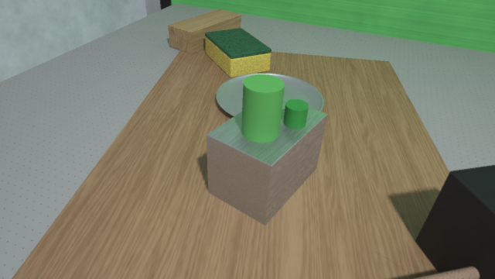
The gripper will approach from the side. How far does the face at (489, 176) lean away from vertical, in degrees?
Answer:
90
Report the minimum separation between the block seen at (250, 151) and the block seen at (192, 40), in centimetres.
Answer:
27.7
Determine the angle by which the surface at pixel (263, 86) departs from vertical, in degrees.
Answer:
90
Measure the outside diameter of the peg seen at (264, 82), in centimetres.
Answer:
3.2
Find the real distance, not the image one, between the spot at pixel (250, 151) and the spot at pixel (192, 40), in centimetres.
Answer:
36.6
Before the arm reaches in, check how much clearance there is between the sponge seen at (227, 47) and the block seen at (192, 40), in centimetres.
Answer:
1.4
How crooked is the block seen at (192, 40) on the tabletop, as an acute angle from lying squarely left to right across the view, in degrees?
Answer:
54
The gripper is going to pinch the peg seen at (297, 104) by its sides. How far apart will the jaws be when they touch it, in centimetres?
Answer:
2.0
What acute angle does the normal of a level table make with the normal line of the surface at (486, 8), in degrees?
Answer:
90
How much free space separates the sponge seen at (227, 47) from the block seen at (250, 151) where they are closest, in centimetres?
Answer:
17.1
